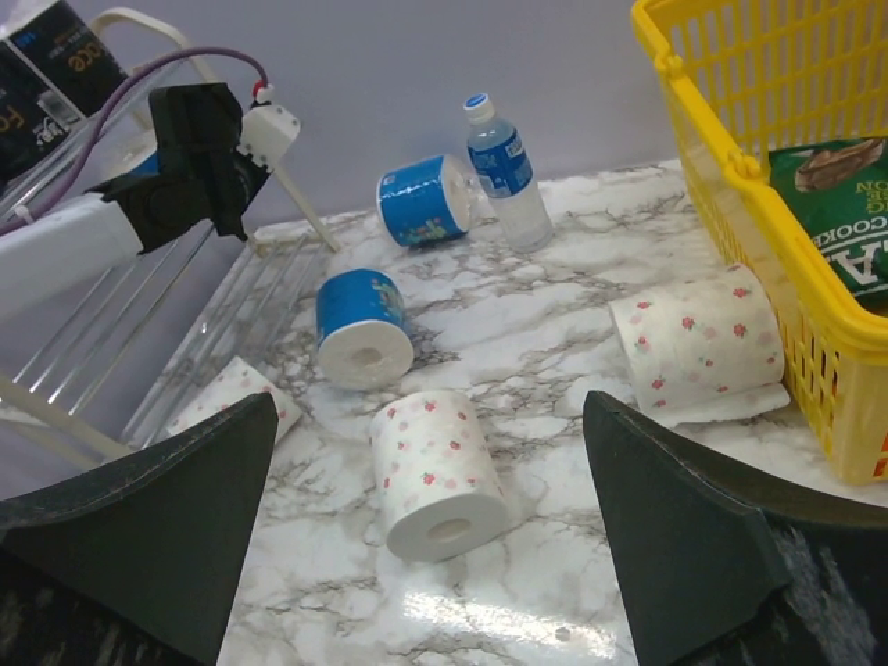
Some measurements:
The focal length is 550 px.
Viewing this photo the right way up, on which side of the green packet near (830, 183) does the white red-dotted paper towel roll near (441, 502) appear: left or right?
Left

Always grabbing the rightmost remaining item in view, which of the green packet near (830, 183) or the white red-dotted paper towel roll near (441, 502) gets picked second?
The white red-dotted paper towel roll

